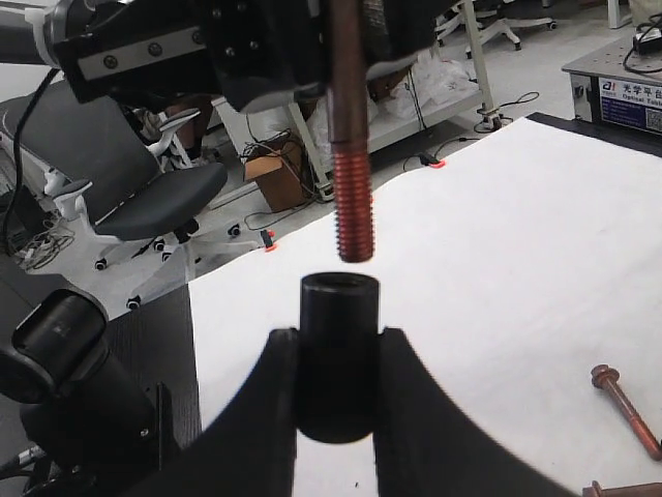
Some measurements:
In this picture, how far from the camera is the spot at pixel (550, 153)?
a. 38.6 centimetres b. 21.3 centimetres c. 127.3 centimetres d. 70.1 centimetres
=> d.
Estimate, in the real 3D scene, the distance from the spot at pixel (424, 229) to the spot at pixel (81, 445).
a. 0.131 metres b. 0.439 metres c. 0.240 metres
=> b.
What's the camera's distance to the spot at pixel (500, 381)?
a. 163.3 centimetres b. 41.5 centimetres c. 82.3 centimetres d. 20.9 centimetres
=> b.
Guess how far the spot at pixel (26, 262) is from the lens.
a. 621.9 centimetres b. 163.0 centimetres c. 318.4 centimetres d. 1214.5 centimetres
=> c.
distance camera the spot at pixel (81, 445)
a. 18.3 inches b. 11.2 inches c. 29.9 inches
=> a.
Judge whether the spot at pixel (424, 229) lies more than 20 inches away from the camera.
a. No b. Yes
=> b.
